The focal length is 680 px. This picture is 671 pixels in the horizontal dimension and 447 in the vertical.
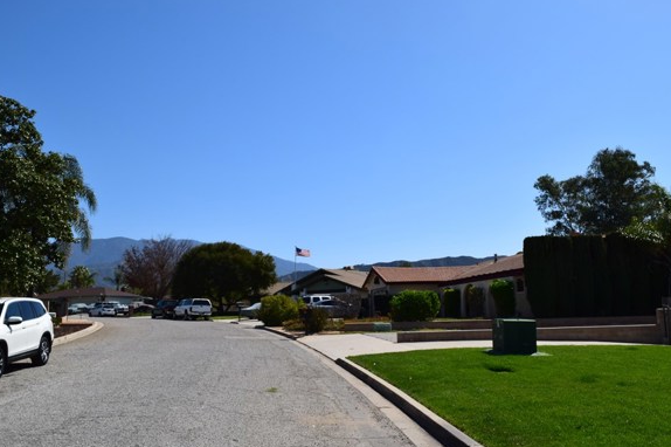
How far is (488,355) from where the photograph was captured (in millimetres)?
16663

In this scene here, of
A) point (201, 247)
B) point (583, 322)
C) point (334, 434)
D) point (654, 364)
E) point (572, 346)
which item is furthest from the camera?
point (201, 247)

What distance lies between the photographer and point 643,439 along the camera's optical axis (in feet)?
23.6

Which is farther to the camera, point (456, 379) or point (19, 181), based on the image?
point (19, 181)

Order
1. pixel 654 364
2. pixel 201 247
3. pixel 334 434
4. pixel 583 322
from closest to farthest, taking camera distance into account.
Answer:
pixel 334 434 < pixel 654 364 < pixel 583 322 < pixel 201 247

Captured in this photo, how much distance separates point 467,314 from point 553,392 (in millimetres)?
31735

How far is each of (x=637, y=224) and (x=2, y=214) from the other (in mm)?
27101

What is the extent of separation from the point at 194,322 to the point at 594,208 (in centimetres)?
3458

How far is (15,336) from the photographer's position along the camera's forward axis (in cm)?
1548

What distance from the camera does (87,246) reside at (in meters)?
40.2

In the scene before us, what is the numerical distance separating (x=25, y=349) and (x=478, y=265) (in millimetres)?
38911

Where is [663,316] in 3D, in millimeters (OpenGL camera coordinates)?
(10936, -3101, -22643)

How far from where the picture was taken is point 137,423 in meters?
9.09

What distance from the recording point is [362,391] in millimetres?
12965

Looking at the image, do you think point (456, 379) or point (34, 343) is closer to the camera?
point (456, 379)

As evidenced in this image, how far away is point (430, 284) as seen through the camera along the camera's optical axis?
4931 cm

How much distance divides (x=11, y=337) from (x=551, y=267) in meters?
25.0

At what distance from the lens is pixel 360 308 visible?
4332 centimetres

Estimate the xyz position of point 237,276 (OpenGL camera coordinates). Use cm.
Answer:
(-1029, -562, -7226)

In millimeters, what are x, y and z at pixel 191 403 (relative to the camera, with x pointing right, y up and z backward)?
(-2266, -2819, -10762)

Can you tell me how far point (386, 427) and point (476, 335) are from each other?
15959 mm

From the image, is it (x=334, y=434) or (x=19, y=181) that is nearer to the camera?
(x=334, y=434)

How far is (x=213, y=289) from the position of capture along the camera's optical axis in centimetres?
7324
